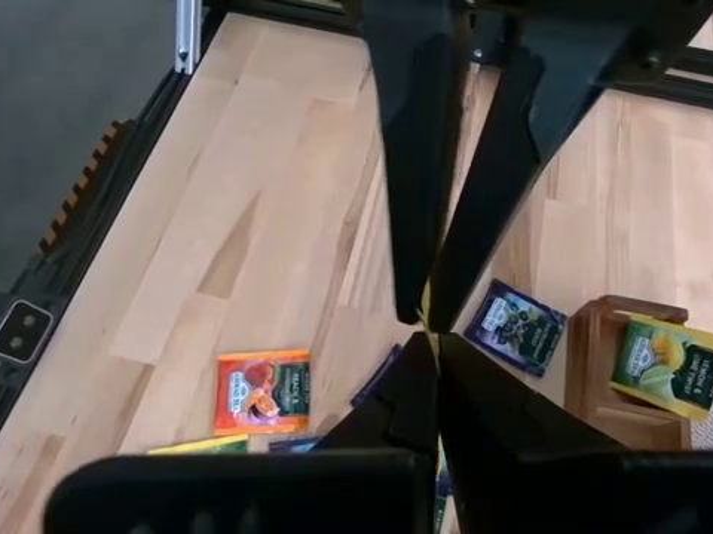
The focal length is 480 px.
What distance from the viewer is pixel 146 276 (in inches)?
17.70

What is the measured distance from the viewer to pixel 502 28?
53.2 cm

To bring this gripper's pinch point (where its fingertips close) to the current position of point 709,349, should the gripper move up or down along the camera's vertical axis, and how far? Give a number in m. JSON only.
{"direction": "down", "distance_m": 0.042}

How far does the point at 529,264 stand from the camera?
446 millimetres

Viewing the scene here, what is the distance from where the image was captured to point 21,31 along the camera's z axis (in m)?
1.76

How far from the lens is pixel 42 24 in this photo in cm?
177.4

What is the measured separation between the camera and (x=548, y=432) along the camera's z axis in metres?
0.06

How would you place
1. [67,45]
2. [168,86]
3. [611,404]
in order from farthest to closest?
[67,45] → [168,86] → [611,404]

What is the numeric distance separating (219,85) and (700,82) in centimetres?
55.6

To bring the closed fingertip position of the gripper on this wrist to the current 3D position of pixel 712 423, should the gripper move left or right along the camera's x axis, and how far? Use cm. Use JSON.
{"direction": "right", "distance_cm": 27.6}

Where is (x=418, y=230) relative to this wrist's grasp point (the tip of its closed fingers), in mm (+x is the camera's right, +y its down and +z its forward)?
(-8, -26, -18)

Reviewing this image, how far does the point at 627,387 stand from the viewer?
362 millimetres

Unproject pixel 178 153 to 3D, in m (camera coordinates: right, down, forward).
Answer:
(-0.180, -0.116, 0.508)

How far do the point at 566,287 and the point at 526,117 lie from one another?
1.290 ft

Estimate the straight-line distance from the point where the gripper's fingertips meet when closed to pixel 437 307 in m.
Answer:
0.02

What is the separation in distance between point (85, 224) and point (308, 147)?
8.82 inches

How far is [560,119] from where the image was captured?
0.08 m

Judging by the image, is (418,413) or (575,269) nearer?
(418,413)

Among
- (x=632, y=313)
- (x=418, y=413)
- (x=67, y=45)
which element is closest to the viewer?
(x=418, y=413)

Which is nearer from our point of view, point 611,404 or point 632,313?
point 611,404

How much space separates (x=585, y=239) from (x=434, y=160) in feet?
1.40

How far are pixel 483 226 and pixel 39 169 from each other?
1.75 m

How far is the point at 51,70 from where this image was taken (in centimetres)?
168.5

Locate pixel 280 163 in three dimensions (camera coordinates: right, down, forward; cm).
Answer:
(-7.7, -10.6, 50.1)

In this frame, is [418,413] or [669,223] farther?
[669,223]

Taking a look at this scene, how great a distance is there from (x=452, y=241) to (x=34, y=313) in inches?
16.55

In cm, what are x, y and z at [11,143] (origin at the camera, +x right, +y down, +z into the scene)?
(-105.6, -38.1, 155.8)
